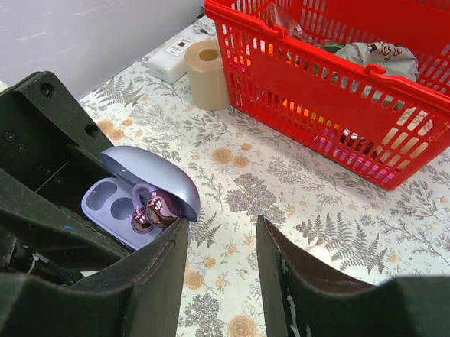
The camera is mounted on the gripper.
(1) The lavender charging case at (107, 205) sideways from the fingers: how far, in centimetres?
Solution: 6.2 centimetres left.
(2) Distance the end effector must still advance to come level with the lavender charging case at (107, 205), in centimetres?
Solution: 1.5 centimetres.
